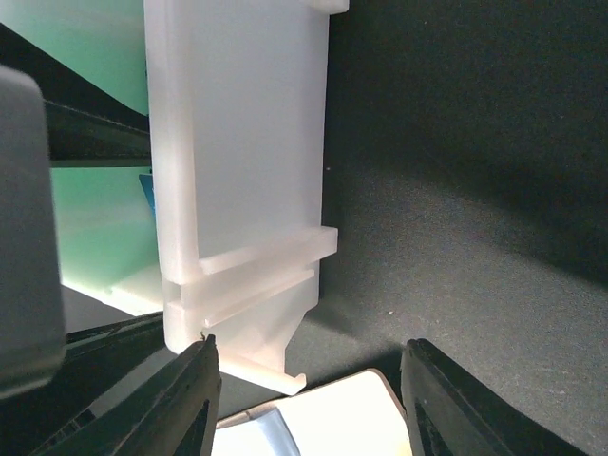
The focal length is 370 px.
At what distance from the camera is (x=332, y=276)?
15.9cm

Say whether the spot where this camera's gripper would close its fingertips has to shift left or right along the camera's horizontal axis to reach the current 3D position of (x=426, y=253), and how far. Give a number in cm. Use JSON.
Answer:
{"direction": "right", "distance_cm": 4.2}

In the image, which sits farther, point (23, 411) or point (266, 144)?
point (266, 144)

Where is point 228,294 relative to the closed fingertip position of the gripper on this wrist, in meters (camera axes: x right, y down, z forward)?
(-0.023, -0.015, 0.009)

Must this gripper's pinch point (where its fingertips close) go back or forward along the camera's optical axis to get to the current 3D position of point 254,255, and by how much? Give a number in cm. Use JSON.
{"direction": "forward", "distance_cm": 1.8}

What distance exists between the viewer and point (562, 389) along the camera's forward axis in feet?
0.373

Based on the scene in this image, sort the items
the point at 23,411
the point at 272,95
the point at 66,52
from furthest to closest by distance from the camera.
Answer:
1. the point at 66,52
2. the point at 272,95
3. the point at 23,411

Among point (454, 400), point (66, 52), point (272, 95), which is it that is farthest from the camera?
point (66, 52)

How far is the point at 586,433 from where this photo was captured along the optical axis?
0.112m

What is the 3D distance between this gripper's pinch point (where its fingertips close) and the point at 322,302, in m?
0.069

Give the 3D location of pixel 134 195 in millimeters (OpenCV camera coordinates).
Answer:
(-85, -17, 190)

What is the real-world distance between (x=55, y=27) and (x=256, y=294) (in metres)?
0.142

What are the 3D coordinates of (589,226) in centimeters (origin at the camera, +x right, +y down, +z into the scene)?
(8.1, -0.1, 10.3)

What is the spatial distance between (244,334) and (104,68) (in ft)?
0.456

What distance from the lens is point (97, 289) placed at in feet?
0.549

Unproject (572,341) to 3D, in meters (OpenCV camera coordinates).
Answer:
(0.082, 0.034, 0.110)

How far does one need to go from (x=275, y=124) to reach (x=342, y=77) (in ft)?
0.137

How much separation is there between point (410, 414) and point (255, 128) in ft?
0.280

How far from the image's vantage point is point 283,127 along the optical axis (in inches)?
4.78

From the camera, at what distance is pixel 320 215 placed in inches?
6.03

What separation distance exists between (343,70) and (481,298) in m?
0.096

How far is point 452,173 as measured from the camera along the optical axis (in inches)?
4.85

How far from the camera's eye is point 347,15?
0.136m

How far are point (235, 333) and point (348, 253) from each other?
60mm

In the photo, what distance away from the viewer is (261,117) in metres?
0.110

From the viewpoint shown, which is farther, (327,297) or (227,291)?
(327,297)

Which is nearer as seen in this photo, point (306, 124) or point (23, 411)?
point (23, 411)
